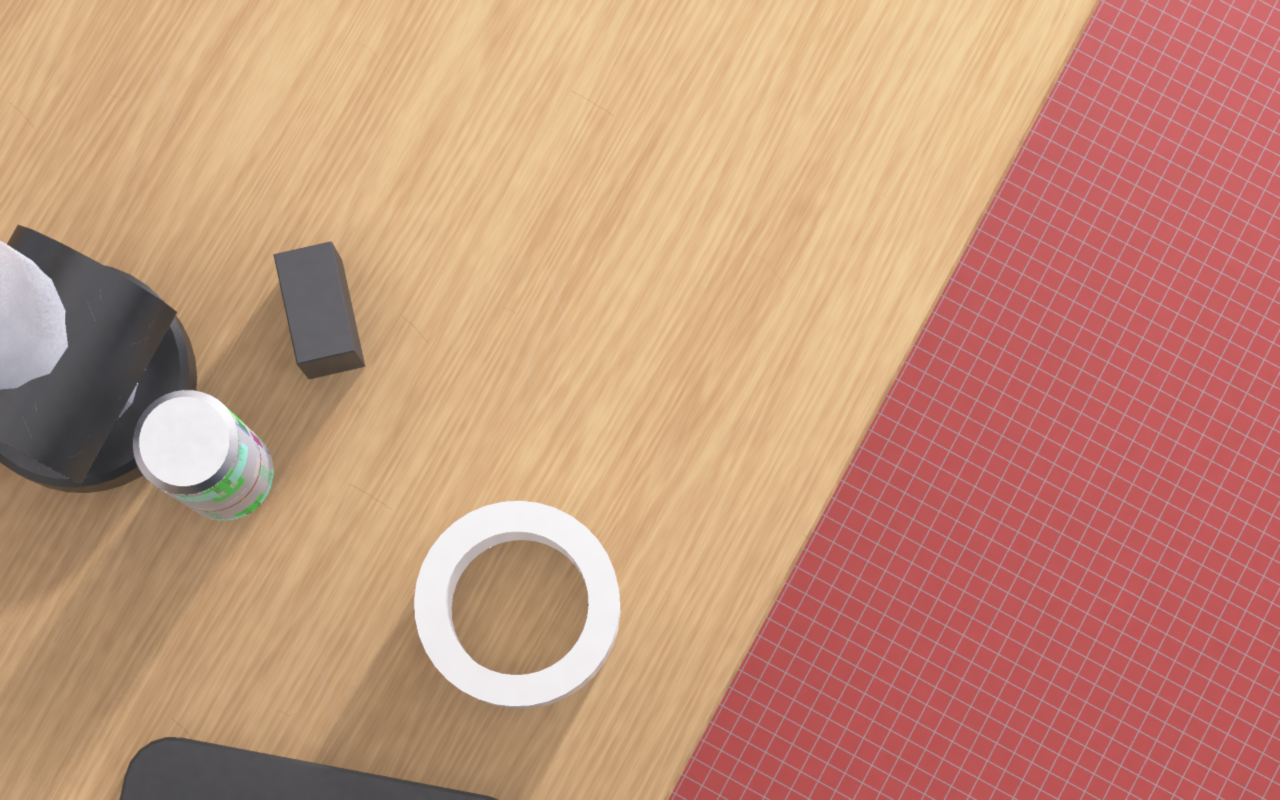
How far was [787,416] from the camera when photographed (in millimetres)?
1451

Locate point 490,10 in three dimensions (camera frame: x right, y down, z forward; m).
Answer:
(-0.084, -0.220, 1.486)

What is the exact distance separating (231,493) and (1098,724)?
0.952m

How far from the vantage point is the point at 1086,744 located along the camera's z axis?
6.846 ft

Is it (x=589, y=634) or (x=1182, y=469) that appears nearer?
(x=589, y=634)

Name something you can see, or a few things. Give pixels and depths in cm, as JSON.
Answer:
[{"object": "box", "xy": [319, 310], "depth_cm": 140.7}]

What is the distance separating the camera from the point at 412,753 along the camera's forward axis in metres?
1.424

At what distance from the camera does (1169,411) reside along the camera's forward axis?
2126 millimetres

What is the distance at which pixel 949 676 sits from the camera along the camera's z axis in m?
2.095

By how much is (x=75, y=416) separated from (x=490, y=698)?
26.0cm

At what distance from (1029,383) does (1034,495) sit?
9.1 cm

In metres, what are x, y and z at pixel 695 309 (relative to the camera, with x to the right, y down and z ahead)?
(0.031, -0.050, 1.460)

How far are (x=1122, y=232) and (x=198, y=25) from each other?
92.7cm

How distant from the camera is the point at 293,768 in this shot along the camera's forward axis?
1.413 metres

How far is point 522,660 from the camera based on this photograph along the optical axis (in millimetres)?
1432

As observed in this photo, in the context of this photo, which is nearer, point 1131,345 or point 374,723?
point 374,723

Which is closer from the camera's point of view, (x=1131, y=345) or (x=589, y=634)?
(x=589, y=634)

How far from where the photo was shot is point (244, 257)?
4.807 ft
